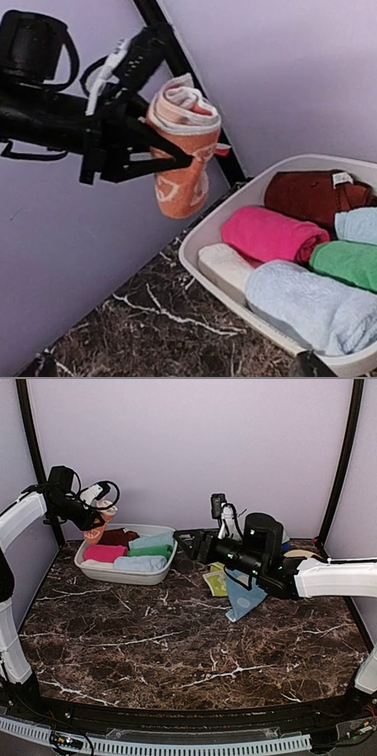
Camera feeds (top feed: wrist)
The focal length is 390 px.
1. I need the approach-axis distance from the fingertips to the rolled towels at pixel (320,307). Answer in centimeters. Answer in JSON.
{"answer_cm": 19.4}
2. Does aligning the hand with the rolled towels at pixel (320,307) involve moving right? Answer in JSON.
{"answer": true}
